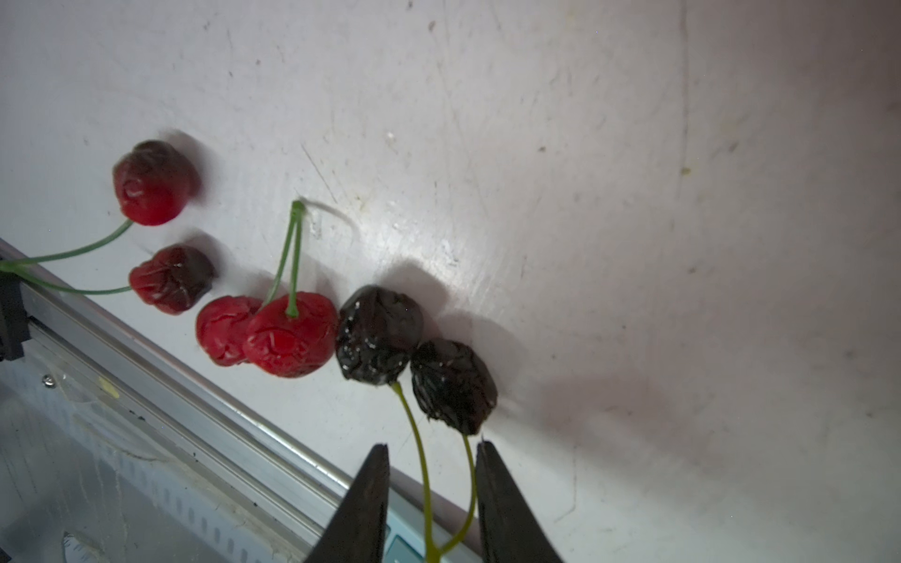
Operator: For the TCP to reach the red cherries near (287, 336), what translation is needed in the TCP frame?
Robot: left 0.046 metres, up 0.026 metres, forward 0.023 metres
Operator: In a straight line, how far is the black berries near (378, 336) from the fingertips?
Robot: 0.039 metres
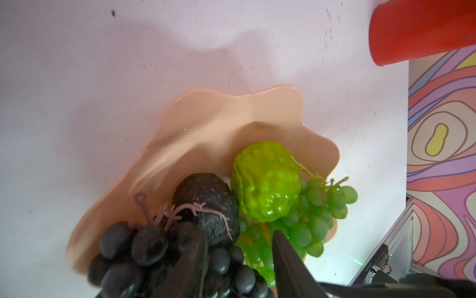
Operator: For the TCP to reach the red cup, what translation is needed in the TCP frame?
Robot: right 0.290 metres, up 0.122 metres, forward 0.243 metres
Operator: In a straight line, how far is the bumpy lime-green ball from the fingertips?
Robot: 0.060 metres
